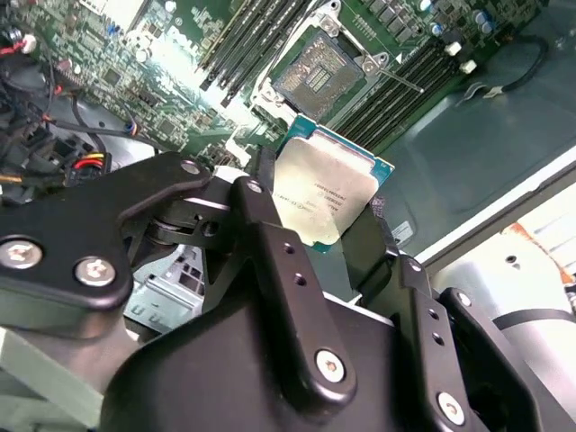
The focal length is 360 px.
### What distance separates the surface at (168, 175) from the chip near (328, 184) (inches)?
Looks like 2.7 in.

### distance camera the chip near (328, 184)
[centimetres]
I'd estimate 14.4 cm.

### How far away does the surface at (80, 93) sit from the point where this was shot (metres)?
That's 0.302 m.

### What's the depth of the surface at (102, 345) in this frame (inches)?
Around 2.4 in.

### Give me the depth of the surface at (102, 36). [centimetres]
28.0 cm, roughly.

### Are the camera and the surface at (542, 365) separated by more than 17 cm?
yes

